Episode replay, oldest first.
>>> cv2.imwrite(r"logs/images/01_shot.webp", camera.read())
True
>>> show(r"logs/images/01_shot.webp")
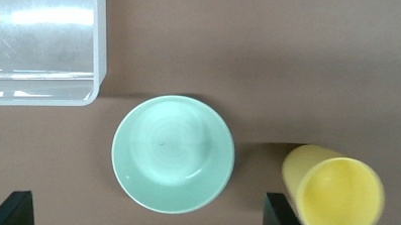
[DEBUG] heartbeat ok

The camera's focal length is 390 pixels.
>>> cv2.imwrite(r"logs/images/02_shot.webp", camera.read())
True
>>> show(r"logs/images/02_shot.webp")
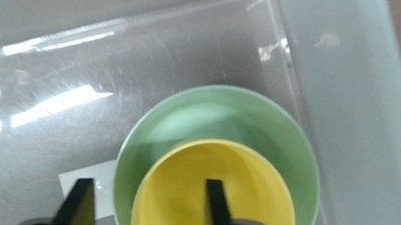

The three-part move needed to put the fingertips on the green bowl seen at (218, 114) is 4.1 centimeters right, 2.2 centimeters up and 10.4 centimeters forward.
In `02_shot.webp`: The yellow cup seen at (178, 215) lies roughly 7.6 centimeters from the fingertips.
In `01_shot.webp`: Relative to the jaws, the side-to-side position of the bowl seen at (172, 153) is 0.9 centimeters right.
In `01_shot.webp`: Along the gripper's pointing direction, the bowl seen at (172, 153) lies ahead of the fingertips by 25.9 centimeters.
